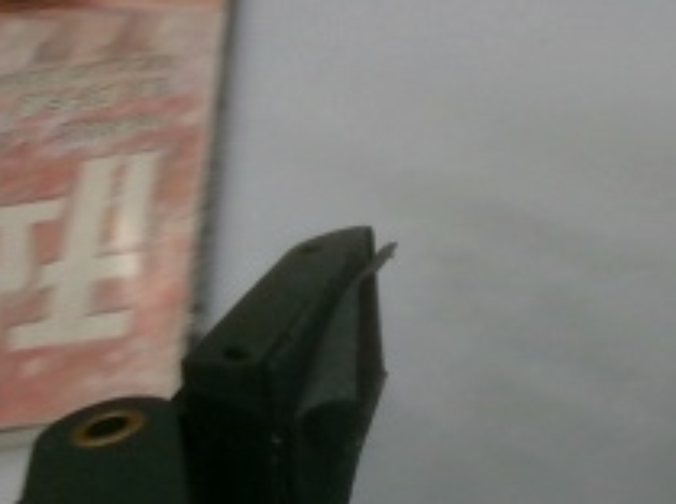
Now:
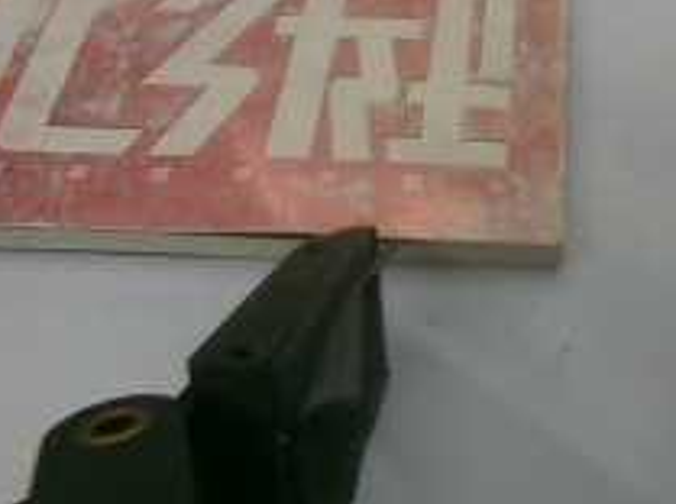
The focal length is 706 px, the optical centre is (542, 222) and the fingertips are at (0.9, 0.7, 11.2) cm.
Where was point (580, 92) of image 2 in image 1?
[226, 240]
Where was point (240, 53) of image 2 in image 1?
out of view
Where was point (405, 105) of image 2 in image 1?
[35, 289]
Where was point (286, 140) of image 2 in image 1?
out of view
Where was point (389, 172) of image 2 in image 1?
[10, 361]
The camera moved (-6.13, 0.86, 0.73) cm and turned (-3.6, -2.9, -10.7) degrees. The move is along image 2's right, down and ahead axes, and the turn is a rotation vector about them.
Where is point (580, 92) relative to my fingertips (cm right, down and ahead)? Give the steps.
In image 1: (226, 240)
Lens distortion: small
Without the rotation = (226, 240) rotated by (3.6, 2.9, 10.7) degrees = (273, 141)
Shift in x = 273 - 580 = -307 px
Pixels from centre = 273 - 542 = -269 px
Depth = (focal length * move right - pixels from centre * move ahead) / shift = (706 * (-6.13) - (-269) * 0.73) / (-307) = (-4327.78 - (-196.37)) / (-307) = -4131.41 / (-307) = 13.5 cm
Right of the camera = (x - centre x) * depth / focal length = (580 - 542) * 13.5 / 706 = 0.7 cm
Down from the camera = (y - centre y) * depth / focal length = (92 - 222) * 13.5 / 706 = -2.5 cm
Offset = (right, down, depth) - fingertips = (0.7, -2.5, 13.5) - (0.9, 0.7, 11.2) = (-0.2, -3.2, 2.3) cm
Would closing now pinch that exact spot? no
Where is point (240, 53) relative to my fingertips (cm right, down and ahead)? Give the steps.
In image 1: out of view, so can't triangulate
Depth ~ 12.9 cm
Right of the camera = (x - centre x) * depth / focal length = (240 - 542) * 12.9 / 706 = -5.5 cm
Down from the camera = (y - centre y) * depth / focal length = (53 - 222) * 12.9 / 706 = -3.1 cm
Offset = (right, down, depth) - fingertips = (-5.5, -3.1, 12.9) - (0.9, 0.7, 11.2) = (-6.4, -3.8, 1.7) cm
Would closing now pinch that exact spot? no
